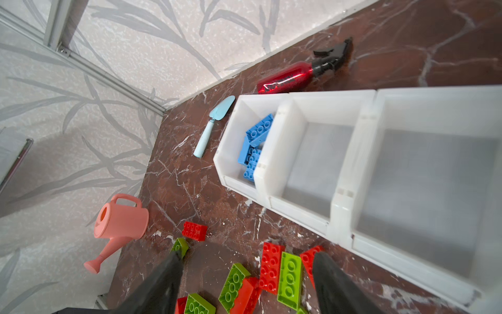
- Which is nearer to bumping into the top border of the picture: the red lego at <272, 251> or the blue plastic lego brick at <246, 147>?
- the blue plastic lego brick
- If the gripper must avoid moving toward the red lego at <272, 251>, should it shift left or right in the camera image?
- left
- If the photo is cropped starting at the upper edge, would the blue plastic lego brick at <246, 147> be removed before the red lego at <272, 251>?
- yes
